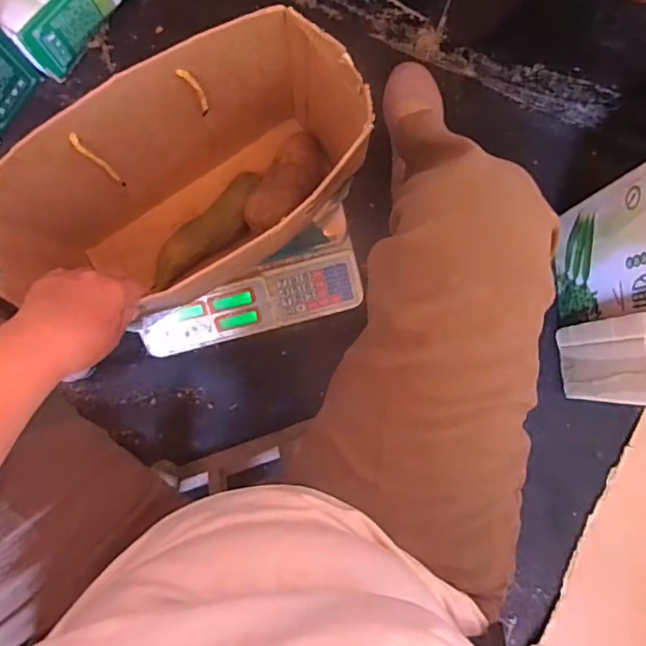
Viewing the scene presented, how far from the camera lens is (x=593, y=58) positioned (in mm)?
636

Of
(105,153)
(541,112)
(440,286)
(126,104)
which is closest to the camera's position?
(440,286)

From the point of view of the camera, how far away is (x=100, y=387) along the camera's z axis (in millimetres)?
773

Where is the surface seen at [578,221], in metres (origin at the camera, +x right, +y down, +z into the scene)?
(0.339, -0.145, 0.717)

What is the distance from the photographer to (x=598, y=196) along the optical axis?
66.3cm

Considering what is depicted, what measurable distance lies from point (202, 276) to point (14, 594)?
0.857ft

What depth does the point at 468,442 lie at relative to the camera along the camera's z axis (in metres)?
0.380

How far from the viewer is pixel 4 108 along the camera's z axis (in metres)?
0.742

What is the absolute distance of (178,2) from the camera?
0.774 m

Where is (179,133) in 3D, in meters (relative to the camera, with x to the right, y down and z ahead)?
(-0.166, -0.220, 0.563)

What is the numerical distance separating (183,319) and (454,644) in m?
0.552

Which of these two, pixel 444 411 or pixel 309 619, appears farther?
pixel 444 411

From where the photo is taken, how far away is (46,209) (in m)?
0.547

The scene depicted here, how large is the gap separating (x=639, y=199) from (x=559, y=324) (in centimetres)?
25.0

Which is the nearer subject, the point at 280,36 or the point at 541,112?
the point at 280,36

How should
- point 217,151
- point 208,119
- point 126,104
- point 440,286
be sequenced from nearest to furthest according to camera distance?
point 440,286, point 126,104, point 208,119, point 217,151

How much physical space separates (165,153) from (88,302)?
289 mm

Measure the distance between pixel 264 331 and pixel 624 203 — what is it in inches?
19.10

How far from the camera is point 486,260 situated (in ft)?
1.135

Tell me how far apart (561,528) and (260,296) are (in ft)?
1.714

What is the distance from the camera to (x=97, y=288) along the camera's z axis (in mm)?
387

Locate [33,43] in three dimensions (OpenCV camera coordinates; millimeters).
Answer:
(-425, -412, 687)

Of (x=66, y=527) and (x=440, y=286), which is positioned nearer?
(x=440, y=286)
